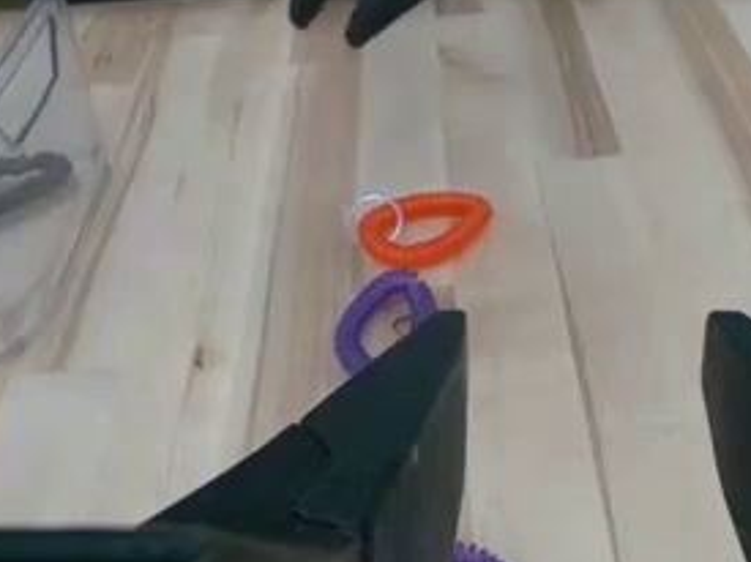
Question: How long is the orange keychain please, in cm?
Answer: 5.8 cm

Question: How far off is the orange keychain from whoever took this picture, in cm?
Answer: 41.1 cm

